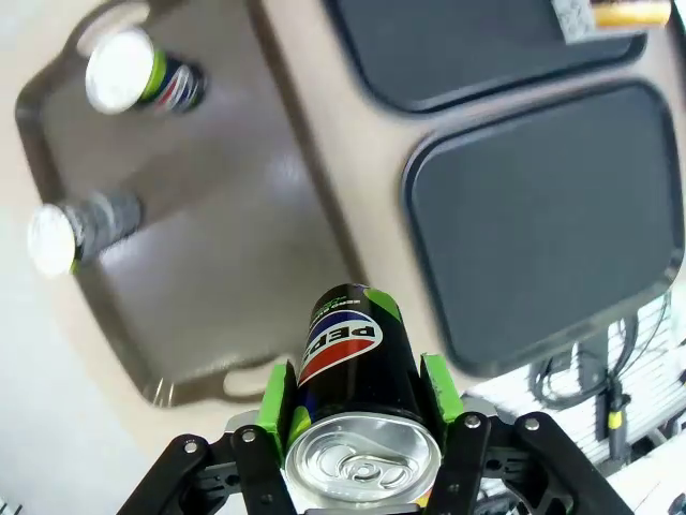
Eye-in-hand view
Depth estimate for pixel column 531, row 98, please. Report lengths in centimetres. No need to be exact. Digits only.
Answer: 31
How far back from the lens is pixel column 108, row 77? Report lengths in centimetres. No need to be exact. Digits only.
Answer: 20
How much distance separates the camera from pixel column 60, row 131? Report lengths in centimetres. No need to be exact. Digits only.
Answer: 31
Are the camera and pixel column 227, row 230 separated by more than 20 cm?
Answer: yep
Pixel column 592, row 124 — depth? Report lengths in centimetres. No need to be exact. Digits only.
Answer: 32
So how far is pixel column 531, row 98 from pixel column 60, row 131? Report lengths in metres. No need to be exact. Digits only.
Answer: 0.47
